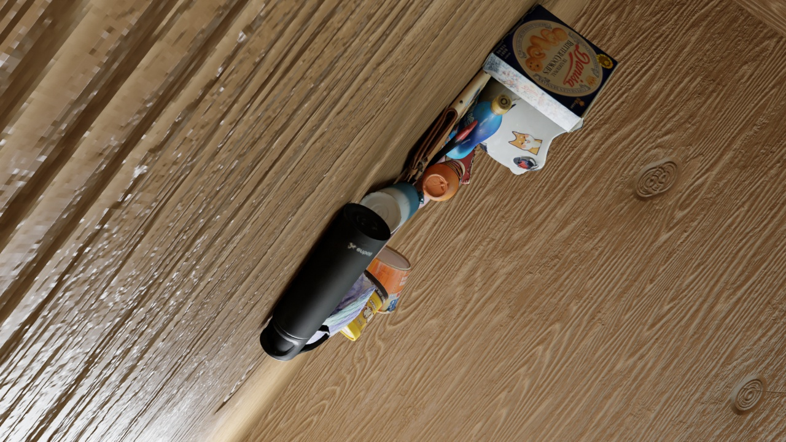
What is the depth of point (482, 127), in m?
1.014
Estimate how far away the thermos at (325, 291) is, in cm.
75.0
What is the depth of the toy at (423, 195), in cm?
122.3
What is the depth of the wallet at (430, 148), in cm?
93.8
